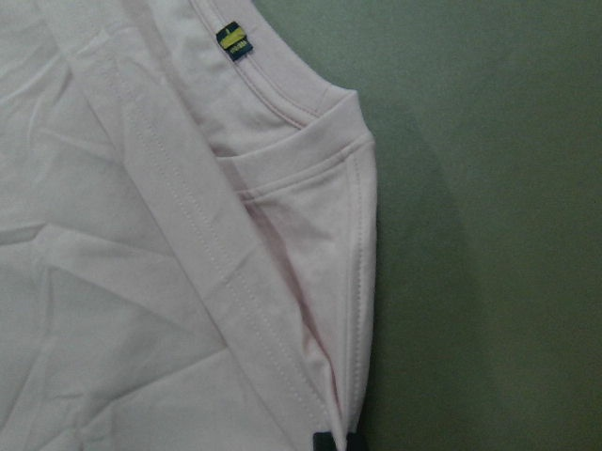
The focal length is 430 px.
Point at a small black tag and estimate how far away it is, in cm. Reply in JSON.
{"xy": [232, 39], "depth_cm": 20.2}
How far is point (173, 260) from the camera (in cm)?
19.7
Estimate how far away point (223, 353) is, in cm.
19.2
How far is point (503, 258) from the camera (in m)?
0.183
